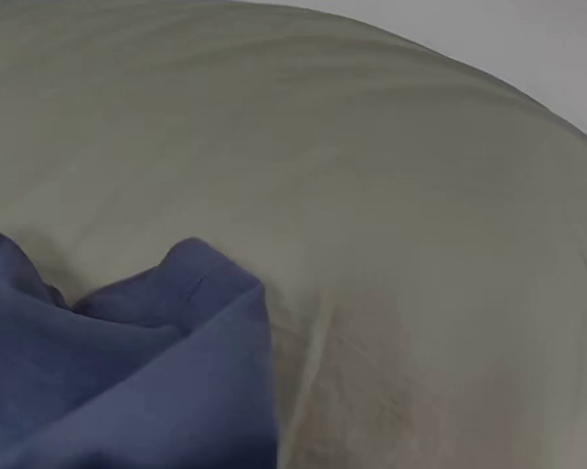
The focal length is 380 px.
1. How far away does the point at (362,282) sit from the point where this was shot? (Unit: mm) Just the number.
156
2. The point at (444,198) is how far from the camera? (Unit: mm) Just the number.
209
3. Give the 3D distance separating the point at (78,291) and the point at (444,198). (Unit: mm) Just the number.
193
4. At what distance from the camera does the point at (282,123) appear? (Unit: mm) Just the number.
230
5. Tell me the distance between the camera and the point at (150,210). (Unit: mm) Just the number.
163
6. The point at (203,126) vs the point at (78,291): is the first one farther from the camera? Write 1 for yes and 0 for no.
1
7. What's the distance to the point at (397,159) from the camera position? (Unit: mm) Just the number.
225
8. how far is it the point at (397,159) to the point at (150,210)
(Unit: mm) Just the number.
146
